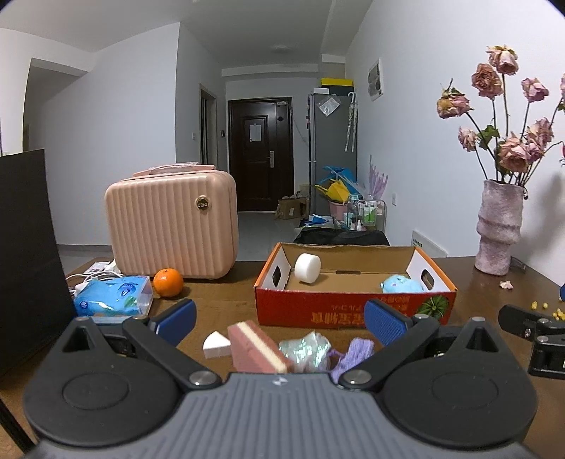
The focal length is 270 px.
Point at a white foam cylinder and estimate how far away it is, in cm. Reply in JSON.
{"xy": [307, 268], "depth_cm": 54.0}
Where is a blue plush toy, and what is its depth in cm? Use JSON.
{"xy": [401, 284], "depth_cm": 45.7}
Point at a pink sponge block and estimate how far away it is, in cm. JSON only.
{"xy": [253, 348], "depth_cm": 26.8}
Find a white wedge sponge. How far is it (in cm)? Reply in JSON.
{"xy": [216, 343], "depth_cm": 34.6}
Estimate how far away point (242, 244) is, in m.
3.178
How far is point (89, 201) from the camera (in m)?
2.707
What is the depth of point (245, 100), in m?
4.395
